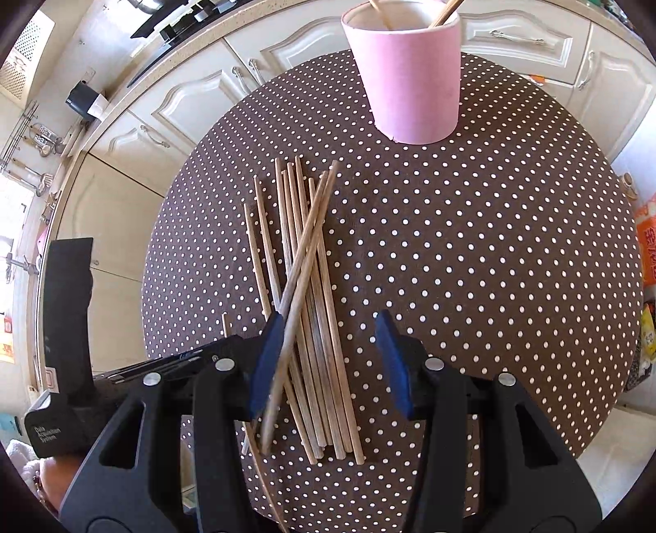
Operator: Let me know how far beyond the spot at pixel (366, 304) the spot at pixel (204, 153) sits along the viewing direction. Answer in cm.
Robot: 11.4cm
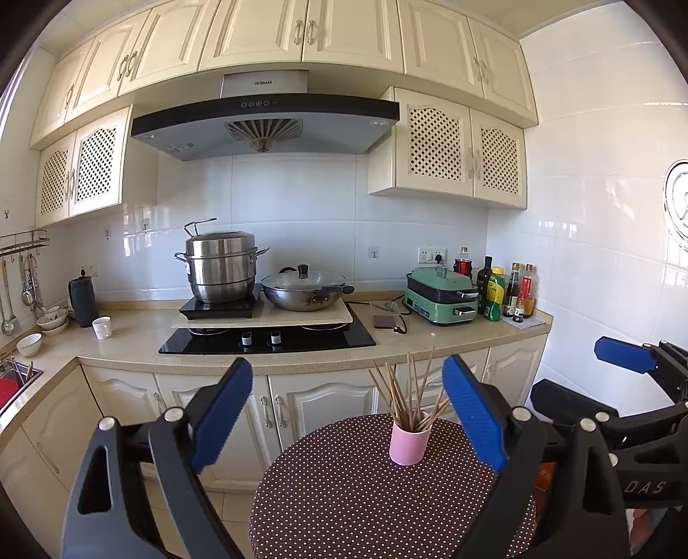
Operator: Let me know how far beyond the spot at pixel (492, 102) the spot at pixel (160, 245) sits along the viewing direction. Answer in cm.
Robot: 29.3cm
